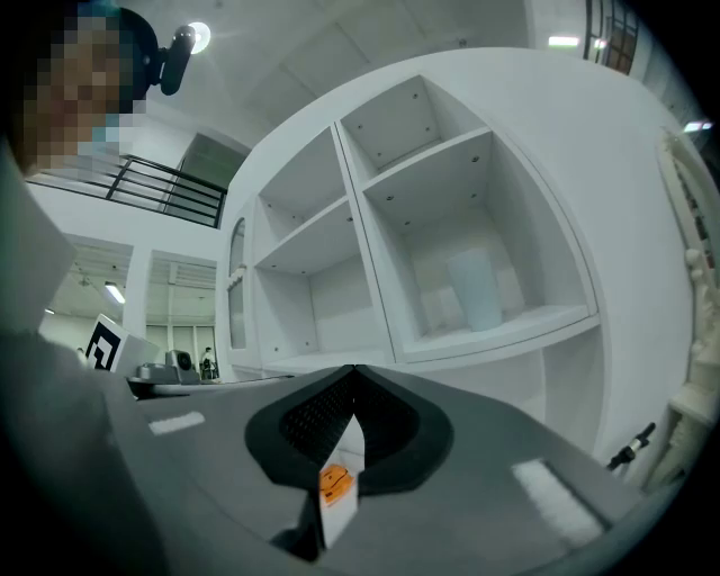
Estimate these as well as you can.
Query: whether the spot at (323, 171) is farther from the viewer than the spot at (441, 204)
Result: yes
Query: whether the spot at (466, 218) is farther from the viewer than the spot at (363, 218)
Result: yes
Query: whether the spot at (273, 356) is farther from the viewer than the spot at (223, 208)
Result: no
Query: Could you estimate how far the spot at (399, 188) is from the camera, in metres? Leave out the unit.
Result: 0.300
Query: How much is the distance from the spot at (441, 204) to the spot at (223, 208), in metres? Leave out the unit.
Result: 2.874
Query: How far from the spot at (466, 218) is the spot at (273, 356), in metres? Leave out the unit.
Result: 0.681
